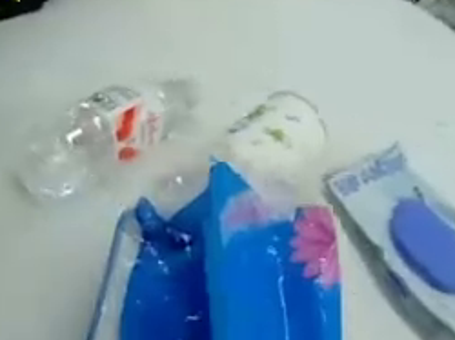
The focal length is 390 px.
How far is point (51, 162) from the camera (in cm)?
26.2
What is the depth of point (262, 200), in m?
0.166
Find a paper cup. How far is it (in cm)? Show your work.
Pixel: (275, 142)
Opposite edges: (253, 112), (301, 174)
Apparent size = sqrt((301 - 253)^2 + (174 - 112)^2) = 78 px
Real size: about 5.9 cm
Depth = focal length * real size / apparent size = 390 * 5.9 / 78 = 29.5 cm
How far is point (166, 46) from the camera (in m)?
0.443
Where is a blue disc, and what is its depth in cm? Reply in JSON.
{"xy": [446, 257], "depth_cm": 28.2}
